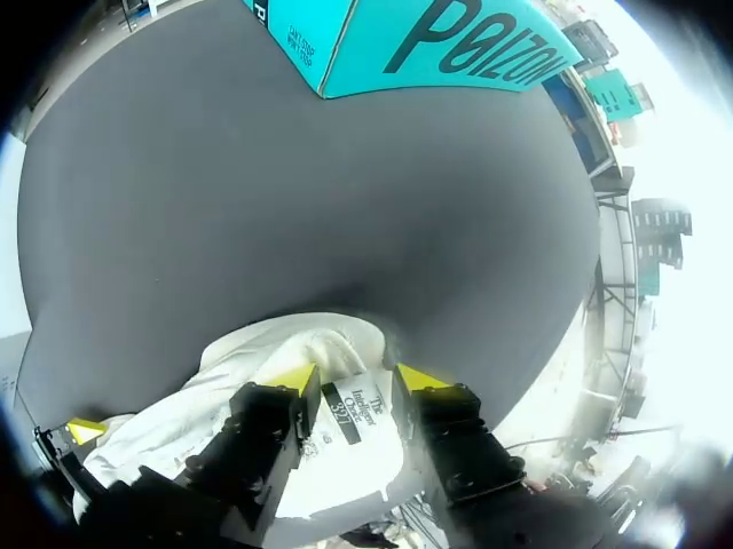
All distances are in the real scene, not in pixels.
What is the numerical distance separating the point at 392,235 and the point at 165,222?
0.540 feet

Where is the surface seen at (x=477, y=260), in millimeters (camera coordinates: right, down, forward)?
(109, -16, 204)

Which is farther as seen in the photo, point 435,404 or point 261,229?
point 261,229

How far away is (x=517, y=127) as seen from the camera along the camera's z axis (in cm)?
23.7

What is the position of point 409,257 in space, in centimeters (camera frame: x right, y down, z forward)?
(3.8, -1.5, 18.0)

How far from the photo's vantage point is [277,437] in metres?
0.07

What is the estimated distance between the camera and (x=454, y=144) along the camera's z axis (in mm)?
196

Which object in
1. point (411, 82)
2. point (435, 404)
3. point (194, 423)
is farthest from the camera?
point (411, 82)

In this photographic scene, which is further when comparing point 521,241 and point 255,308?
point 521,241

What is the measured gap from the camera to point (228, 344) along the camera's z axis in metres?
0.14

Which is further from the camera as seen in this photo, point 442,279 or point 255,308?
point 442,279

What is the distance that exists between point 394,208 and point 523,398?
348mm

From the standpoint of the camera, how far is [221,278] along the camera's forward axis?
138mm

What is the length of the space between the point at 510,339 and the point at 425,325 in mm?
125

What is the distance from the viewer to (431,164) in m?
0.19

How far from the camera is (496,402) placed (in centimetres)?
22.4

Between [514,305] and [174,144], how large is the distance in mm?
351

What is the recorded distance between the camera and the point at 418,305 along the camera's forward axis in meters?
0.18

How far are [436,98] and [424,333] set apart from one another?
0.760ft

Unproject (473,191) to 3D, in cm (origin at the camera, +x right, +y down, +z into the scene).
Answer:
(11.0, -8.2, 20.3)

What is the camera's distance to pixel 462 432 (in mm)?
63

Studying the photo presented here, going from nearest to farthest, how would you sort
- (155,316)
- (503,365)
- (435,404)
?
(435,404), (155,316), (503,365)

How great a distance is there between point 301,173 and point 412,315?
0.434 feet
